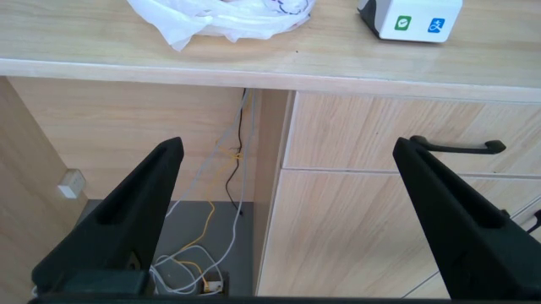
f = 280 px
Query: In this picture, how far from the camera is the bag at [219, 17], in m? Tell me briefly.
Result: Depth: 0.275 meters.
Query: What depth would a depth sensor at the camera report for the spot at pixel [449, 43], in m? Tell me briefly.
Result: The spot at pixel [449, 43] sits about 0.363 meters away.
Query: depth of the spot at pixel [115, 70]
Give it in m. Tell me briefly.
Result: I'd estimate 0.281 meters.
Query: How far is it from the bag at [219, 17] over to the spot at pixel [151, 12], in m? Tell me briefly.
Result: Somewhere around 0.065 meters.
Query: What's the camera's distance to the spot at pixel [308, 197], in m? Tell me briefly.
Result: Somewhere near 0.466 meters.
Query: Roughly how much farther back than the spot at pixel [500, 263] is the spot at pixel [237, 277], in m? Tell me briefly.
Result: The spot at pixel [237, 277] is farther by 0.986 meters.
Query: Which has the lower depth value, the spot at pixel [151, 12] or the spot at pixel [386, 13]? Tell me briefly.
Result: The spot at pixel [151, 12] is the nearer one.
